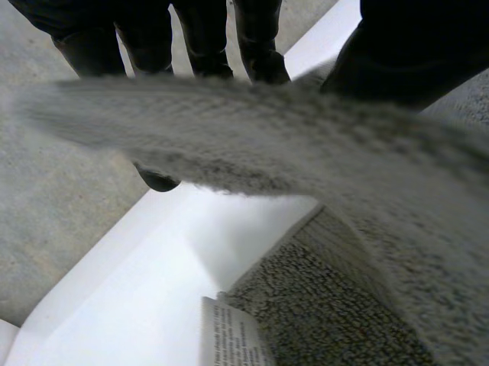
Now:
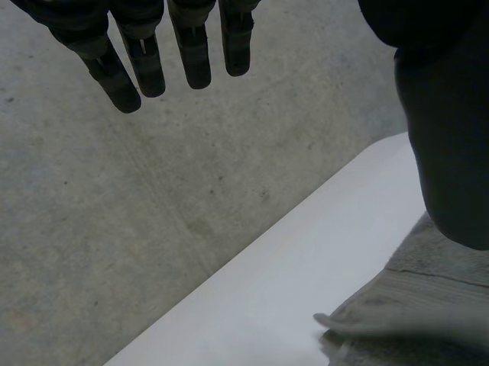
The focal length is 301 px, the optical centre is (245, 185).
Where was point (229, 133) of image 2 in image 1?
out of view
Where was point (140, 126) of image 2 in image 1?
out of view
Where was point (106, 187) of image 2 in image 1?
out of view
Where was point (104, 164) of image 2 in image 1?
out of view
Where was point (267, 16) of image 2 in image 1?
out of view
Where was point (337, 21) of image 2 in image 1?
out of view
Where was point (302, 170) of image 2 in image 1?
out of view
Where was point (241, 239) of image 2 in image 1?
[294, 29]
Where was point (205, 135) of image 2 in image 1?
out of view
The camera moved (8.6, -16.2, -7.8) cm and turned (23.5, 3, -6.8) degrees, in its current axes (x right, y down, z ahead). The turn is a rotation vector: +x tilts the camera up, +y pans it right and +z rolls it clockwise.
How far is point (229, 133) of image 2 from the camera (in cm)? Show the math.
Same point in image 1: out of view, so can't triangulate
Depth by eye: about 71.9 cm
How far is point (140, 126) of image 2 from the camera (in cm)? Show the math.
Same point in image 1: out of view, so can't triangulate
Depth by eye: about 62.4 cm
